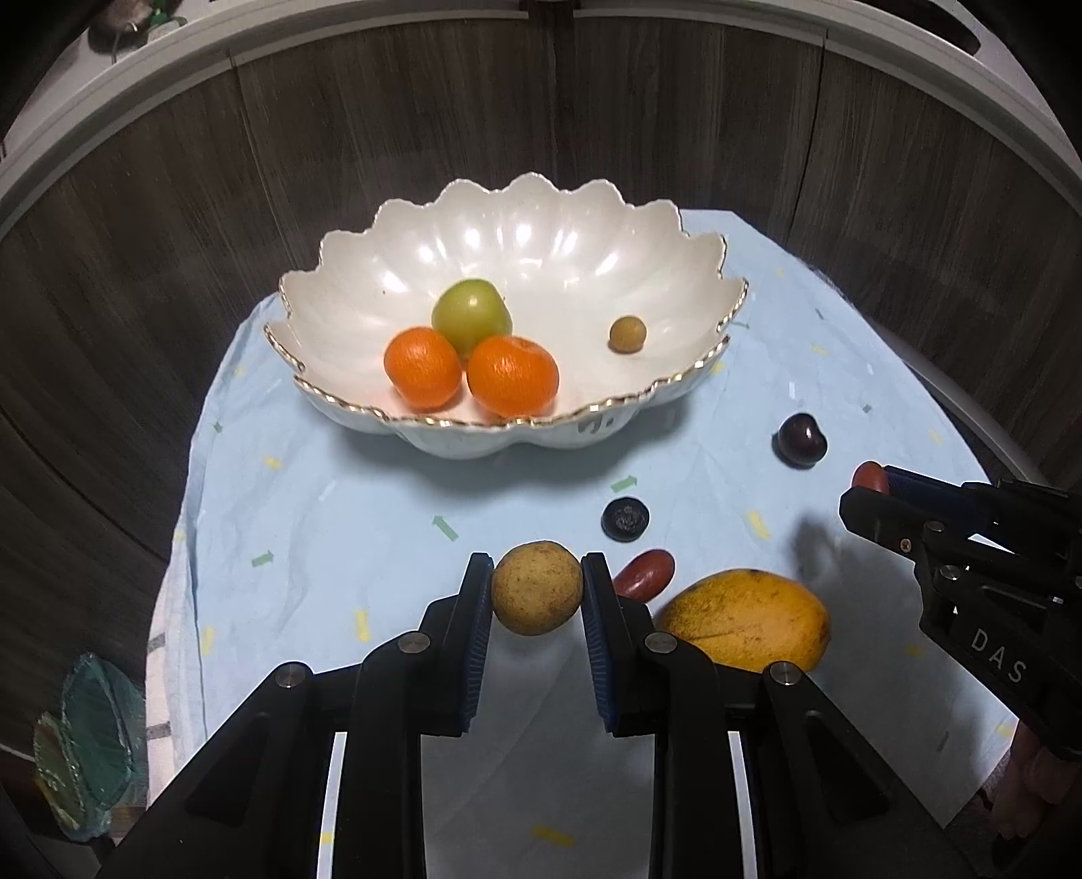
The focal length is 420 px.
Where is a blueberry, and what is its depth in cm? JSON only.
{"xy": [626, 519], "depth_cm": 18.1}
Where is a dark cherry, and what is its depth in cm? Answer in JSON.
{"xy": [802, 440], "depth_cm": 19.0}
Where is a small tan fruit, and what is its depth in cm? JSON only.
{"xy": [627, 333], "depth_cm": 23.5}
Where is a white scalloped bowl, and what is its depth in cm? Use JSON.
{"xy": [542, 230], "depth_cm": 30.7}
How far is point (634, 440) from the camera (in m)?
0.217
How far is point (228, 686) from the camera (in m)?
0.136
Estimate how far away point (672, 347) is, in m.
0.228
